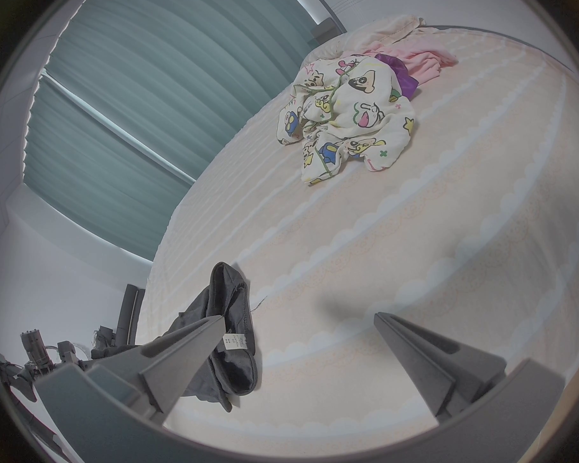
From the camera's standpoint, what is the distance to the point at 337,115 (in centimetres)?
20.9

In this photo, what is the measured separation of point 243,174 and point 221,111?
1.190 meters

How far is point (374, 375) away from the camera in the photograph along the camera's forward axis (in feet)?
0.285

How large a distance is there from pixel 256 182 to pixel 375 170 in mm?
259

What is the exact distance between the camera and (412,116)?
13.7 centimetres

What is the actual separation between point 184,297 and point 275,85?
1.584 meters

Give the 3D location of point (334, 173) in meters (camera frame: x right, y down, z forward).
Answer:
(0.058, -0.075, 0.205)

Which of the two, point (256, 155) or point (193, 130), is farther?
point (193, 130)

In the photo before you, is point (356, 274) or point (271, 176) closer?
point (356, 274)

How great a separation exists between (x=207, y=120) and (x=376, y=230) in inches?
63.24

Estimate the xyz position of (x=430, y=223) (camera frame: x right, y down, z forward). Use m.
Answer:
(0.118, -0.008, 0.111)

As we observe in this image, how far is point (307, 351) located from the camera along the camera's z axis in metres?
0.129

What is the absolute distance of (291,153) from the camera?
31.9 centimetres

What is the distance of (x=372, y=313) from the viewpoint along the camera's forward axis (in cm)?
11.3

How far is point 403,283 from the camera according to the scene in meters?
0.108

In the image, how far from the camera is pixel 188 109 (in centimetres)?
105.7

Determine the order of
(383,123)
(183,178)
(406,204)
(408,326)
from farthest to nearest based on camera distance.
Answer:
(183,178), (383,123), (406,204), (408,326)

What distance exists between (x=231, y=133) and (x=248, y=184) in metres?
1.275

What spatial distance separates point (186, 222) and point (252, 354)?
28.79 inches

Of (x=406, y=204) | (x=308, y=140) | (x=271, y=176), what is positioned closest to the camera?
(x=406, y=204)

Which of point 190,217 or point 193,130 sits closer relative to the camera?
point 190,217

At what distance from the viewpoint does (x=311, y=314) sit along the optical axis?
0.145 m

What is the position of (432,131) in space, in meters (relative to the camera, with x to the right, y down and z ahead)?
(0.170, -0.121, 0.138)
